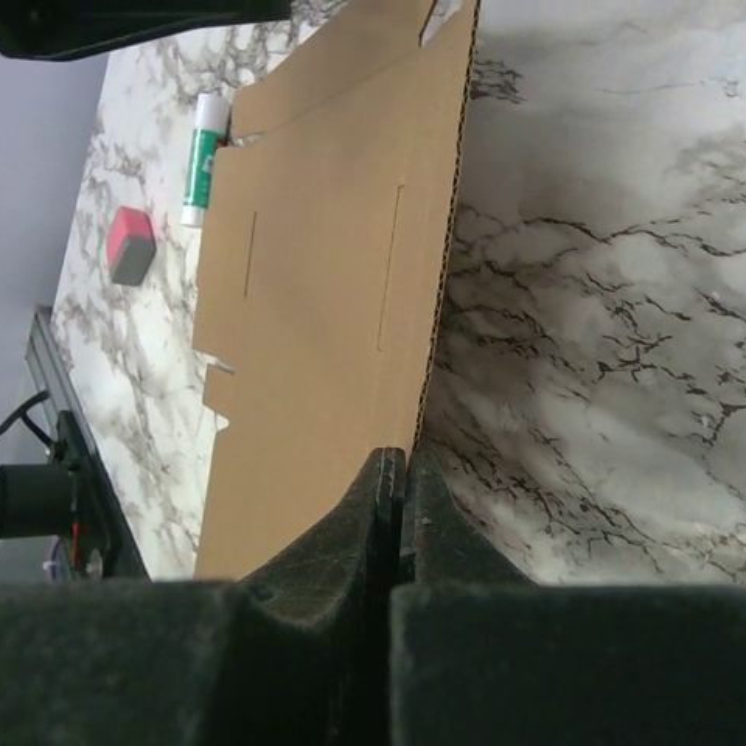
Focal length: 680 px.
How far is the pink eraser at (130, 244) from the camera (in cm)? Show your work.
Real size ≈ 5.8 cm
Edge pixels: (126, 282), (135, 208)
Size in pixels = √((135 − 126)² + (282 − 208)²) = 75 px
Distance = focal length × real size / size in pixels = 680 × 5.8 / 75 = 52.6 cm
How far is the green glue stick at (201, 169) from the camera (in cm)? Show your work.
Real size ≈ 8.1 cm
Edge pixels: (192, 226), (214, 94)
Size in pixels = √((214 − 192)² + (226 − 94)²) = 134 px
Distance = focal length × real size / size in pixels = 680 × 8.1 / 134 = 41.1 cm
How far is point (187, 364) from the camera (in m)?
0.451
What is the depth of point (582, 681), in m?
0.030
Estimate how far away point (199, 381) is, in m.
0.435
